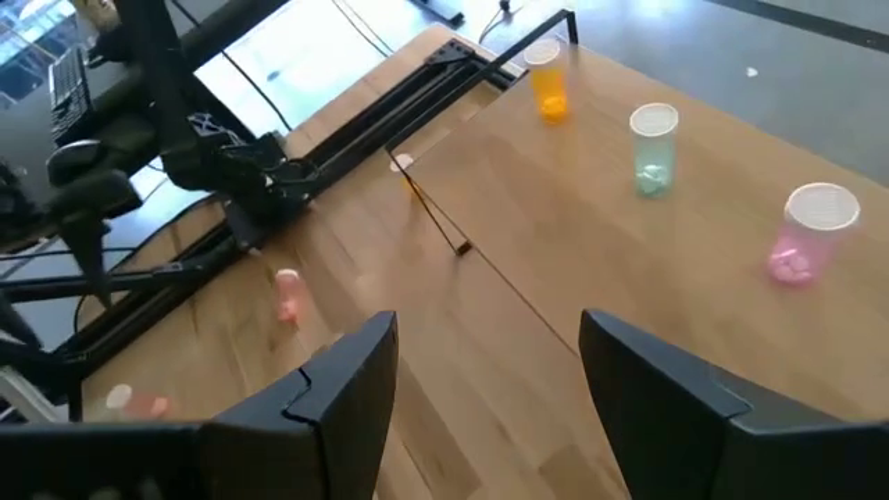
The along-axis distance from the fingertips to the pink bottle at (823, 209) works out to 101 millimetres.
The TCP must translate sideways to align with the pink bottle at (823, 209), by 157 millimetres right.
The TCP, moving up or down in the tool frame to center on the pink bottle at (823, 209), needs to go 2 millimetres up.
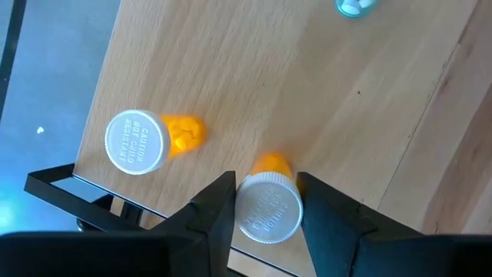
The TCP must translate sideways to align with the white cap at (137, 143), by 55 millimetres left.
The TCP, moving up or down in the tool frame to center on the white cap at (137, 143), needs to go 20 millimetres up.
